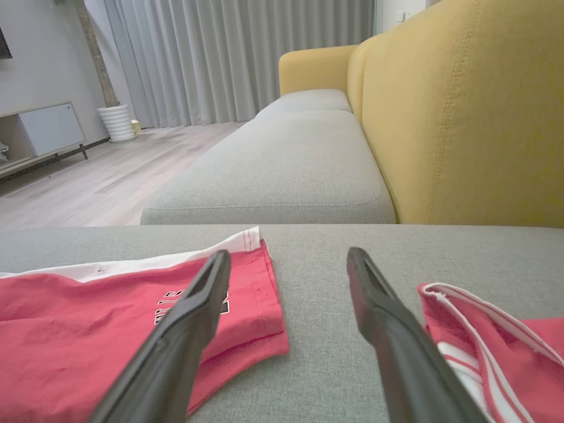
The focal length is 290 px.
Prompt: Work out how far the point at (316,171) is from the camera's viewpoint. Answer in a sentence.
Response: From the lens, the point at (316,171) is about 65.4 cm away.

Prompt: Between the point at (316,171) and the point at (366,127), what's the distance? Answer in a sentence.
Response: Between the point at (316,171) and the point at (366,127), the distance is 62.2 cm.

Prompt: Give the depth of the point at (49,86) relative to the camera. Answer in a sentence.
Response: The distance from the camera to the point at (49,86) is 266.8 cm.

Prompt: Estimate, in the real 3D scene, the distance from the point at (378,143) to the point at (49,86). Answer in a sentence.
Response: Measured in 3D, the distance from the point at (378,143) to the point at (49,86) is 315.0 cm.

